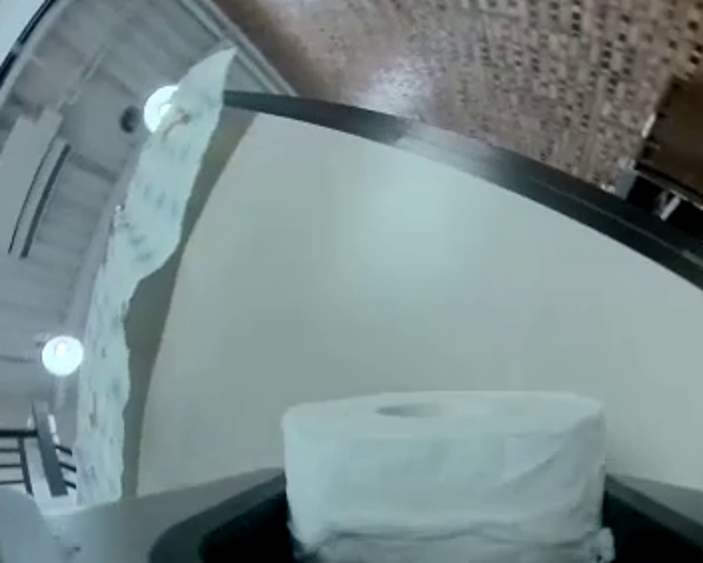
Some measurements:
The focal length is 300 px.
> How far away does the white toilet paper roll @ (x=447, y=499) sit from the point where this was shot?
0.044 meters.
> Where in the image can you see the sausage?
This image doesn't seem to have a sausage in it.
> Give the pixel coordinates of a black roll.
I can't find the black roll in this picture.
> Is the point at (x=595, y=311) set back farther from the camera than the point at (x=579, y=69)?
No.
